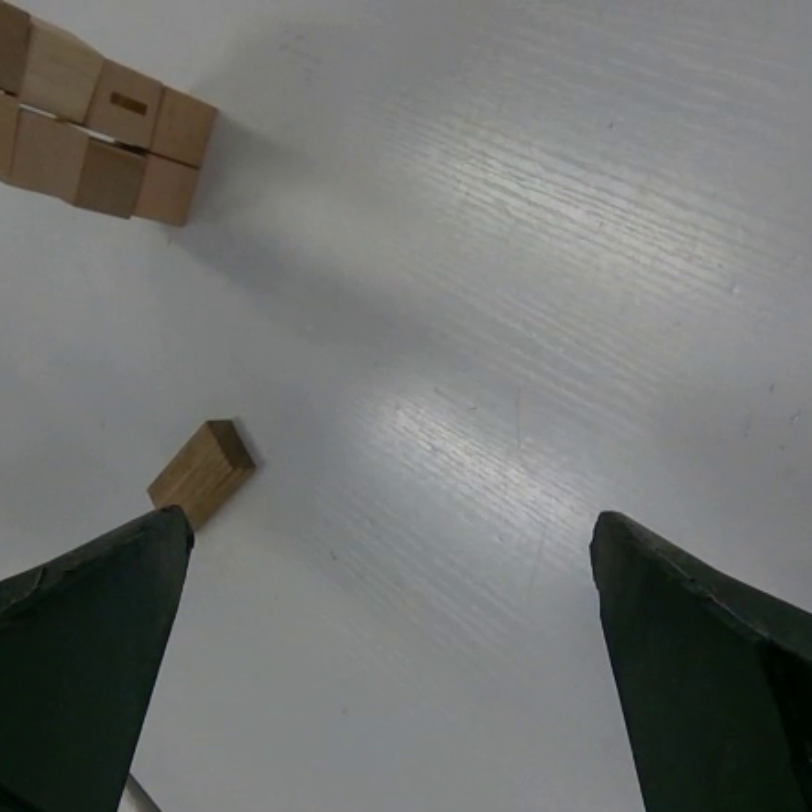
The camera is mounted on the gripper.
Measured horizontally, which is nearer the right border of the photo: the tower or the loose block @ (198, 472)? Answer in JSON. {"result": "the loose block"}
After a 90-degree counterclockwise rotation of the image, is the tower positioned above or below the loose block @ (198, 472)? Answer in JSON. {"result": "below"}
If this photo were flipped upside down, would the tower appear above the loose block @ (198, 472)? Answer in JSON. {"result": "no"}
